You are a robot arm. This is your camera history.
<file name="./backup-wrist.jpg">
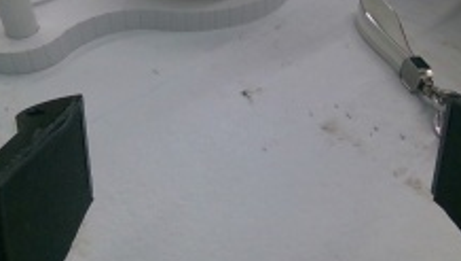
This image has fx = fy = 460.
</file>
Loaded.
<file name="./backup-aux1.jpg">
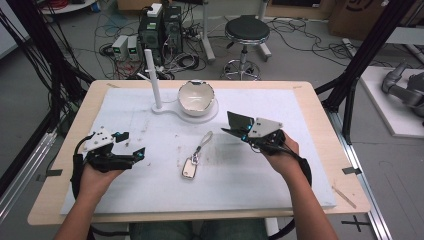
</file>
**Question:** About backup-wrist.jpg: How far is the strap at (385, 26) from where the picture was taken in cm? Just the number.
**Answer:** 29.5

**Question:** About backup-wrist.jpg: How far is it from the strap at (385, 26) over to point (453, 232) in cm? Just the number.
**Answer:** 14.4

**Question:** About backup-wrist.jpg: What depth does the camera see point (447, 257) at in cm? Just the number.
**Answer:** 19.5

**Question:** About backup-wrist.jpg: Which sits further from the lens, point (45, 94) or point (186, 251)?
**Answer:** point (45, 94)

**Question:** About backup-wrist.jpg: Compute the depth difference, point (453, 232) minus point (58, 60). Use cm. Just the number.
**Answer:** -7.7

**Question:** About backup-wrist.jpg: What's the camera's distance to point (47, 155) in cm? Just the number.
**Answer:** 8.4

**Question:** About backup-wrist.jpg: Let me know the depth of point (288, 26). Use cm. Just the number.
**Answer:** 31.8

